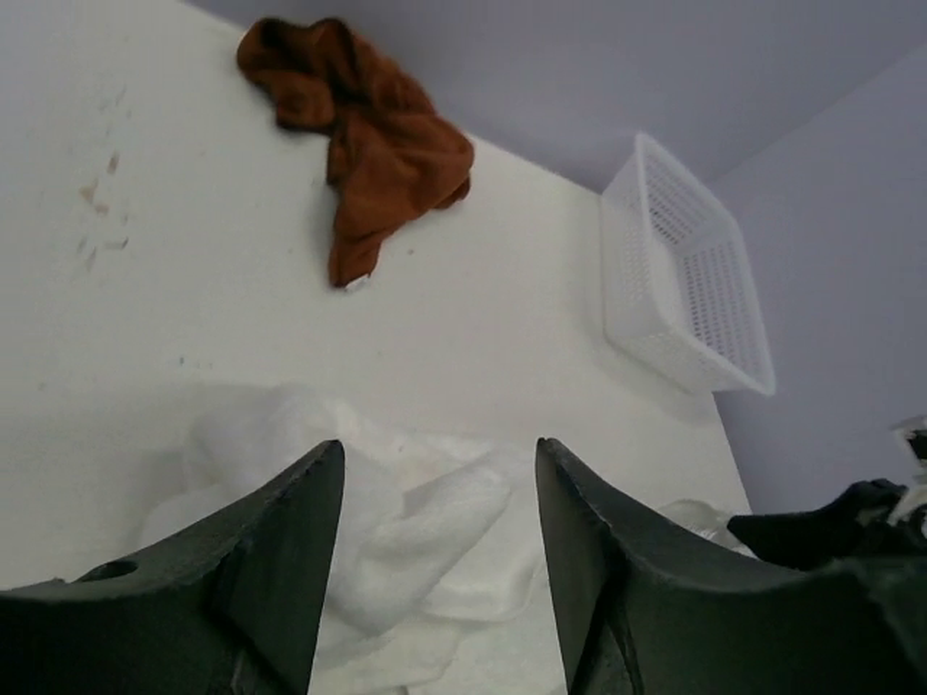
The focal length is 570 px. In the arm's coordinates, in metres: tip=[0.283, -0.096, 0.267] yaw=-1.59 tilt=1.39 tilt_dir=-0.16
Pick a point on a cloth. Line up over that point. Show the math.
Cloth: at (439, 546)
Spot straight below the gripper: (182, 562)
Error right in the image ≈ 0.075 m
Error up in the image ≈ -0.004 m
Image right, in the arm's axes = (cos(yaw), sin(yaw)) = (cos(-1.59), sin(-1.59)) = (-0.019, -1.000)
Image up, in the arm's axes = (-sin(yaw), cos(yaw)) = (1.000, -0.019)
Move = error right * image right + error up * image up = 0.075 * (-0.019, -1.000) + (-0.004) * (1.000, -0.019) = (-0.005, -0.075) m
Goal = tip + move = (0.283, -0.096) + (-0.005, -0.075) = (0.278, -0.171) m
Distance to move = sqrt((-0.005)^2 + (-0.075)^2) = 0.075 m
Lined up already (within 0.02 m)? 0.075 >= 0.02, so no
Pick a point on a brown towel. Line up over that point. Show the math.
Brown towel: at (400, 162)
Spot straight below the gripper: (182, 562)
Error right in the image ≈ 0.105 m
Error up in the image ≈ 0.367 m
Image right, in the arm's axes = (cos(yaw), sin(yaw)) = (cos(-1.59), sin(-1.59)) = (-0.019, -1.000)
Image up, in the arm's axes = (-sin(yaw), cos(yaw)) = (1.000, -0.019)
Move = error right * image right + error up * image up = 0.105 * (-0.019, -1.000) + 0.367 * (1.000, -0.019) = (0.365, -0.112) m
Goal = tip + move = (0.283, -0.096) + (0.365, -0.112) = (0.648, -0.208) m
Distance to move = sqrt(0.365^2 + (-0.112)^2) = 0.382 m
Lined up already (within 0.02 m)? 0.382 >= 0.02, so no
